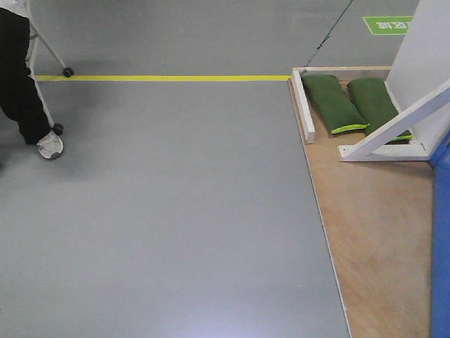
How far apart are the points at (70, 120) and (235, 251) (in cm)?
122.7
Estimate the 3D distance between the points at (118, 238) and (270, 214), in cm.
64.9
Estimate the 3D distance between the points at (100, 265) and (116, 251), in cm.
7.5
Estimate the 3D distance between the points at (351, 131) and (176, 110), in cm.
95.6
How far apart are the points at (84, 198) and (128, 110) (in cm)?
61.0
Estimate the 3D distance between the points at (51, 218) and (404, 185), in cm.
157.3
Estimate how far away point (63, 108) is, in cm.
201.8
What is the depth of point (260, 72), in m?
2.132
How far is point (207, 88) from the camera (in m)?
2.060
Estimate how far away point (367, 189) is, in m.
1.573
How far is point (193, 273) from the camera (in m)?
1.332
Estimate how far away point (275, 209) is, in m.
1.510
